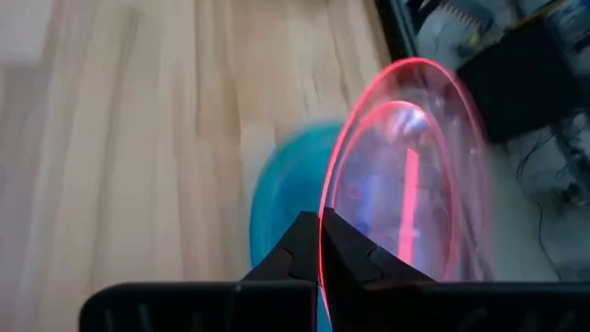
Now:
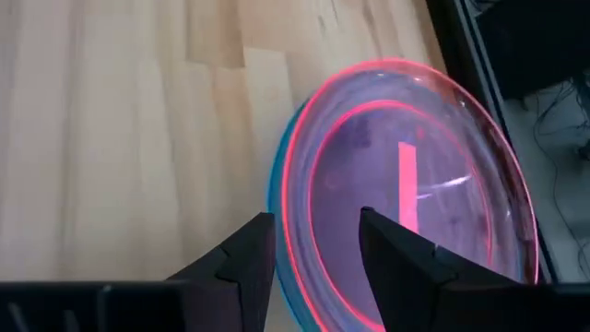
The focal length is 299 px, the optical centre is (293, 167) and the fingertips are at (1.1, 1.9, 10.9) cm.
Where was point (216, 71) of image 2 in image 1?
[217, 145]
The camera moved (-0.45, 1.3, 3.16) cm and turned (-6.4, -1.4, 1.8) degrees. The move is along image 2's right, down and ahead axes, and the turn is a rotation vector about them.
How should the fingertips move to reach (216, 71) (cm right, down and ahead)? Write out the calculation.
In image 1: (217, 145)
Lens distortion: small
Corrected for the turn = (217, 145) rotated by (6.4, 1.4, -1.8) degrees = (223, 114)
Disparity in y = 114 - 71 = 43 px
Pixels from centre = 114 - 167 = -53 px
Depth = (focal length * move down - pixels from centre * move ahead) / disparity = (299 * 1.3 - (-53) * 3.16) / 43 = (388.7 - (-167.48)) / 43 = 556.18 / 43 = 12.9 cm
Right of the camera = (x - centre x) * depth / focal length = (216 - 293) * 12.9 / 299 = -3.3 cm
Down from the camera = (y - centre y) * depth / focal length = (71 - 167) * 12.9 / 299 = -4.1 cm
Offset = (right, down, depth) - fingertips = (-3.3, -4.1, 12.9) - (1.1, 1.9, 10.9) = (-4.4, -6.0, 2.0) cm
If I closed now, would that point be between the fingertips? no
